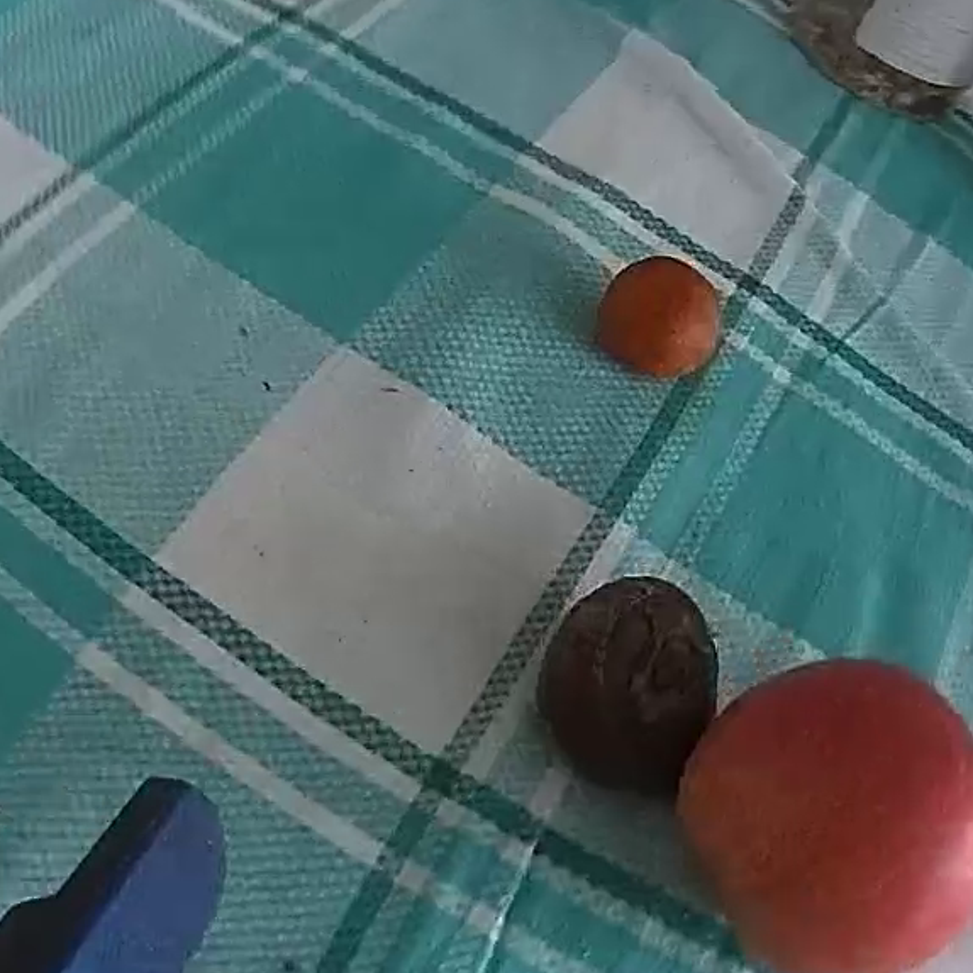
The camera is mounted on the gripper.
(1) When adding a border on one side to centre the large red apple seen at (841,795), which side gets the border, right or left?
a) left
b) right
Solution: b
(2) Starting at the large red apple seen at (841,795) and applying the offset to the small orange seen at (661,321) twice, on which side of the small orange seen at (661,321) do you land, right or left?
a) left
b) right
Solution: a
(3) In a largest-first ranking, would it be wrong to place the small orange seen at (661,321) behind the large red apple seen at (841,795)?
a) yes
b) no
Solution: b
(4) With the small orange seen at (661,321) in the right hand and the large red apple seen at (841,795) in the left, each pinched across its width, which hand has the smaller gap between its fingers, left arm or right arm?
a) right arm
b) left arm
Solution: a
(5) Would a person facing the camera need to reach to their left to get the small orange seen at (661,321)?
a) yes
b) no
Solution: a
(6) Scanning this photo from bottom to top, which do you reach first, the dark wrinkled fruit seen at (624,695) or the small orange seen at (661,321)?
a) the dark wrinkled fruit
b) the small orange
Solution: a
